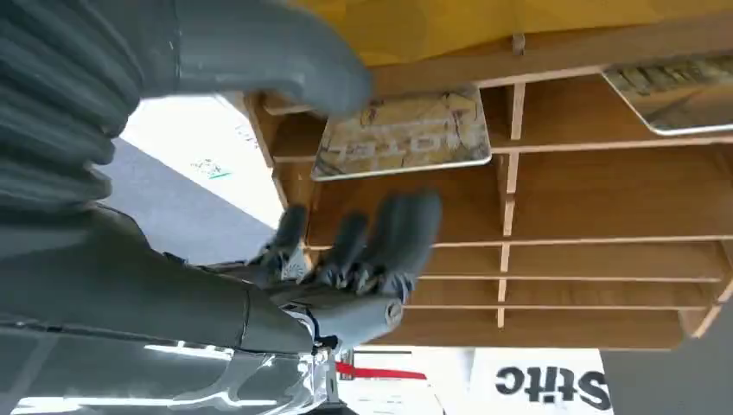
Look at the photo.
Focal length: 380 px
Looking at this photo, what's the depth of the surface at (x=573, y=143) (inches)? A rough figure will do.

About 5 in

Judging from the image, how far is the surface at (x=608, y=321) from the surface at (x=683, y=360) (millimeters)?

About 152 mm

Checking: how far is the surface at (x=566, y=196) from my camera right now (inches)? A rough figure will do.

About 7 in

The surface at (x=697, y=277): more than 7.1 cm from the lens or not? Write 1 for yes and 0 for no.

1

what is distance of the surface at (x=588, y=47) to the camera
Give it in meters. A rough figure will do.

About 0.12 m

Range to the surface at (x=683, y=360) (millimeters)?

About 298 mm

